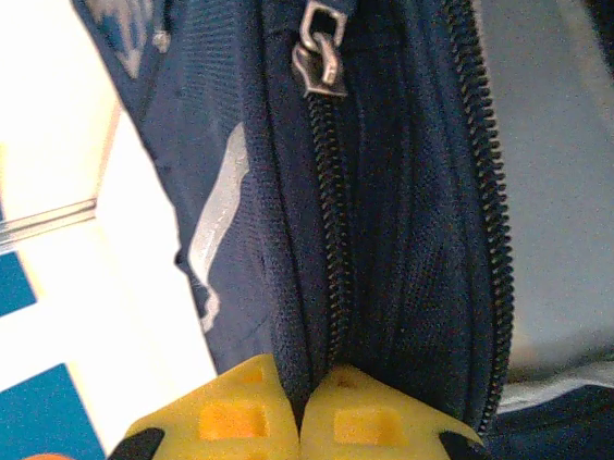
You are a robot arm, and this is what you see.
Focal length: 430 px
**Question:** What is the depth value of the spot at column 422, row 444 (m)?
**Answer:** About 0.060 metres

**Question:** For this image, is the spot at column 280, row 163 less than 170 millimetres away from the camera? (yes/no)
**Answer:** Yes

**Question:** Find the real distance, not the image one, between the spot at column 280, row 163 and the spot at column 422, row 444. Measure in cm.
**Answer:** About 4.9 centimetres

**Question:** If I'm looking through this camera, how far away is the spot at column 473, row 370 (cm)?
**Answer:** About 8.3 centimetres

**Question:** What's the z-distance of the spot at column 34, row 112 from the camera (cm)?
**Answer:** About 46.5 centimetres

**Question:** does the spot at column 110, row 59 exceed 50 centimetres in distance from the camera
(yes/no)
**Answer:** No

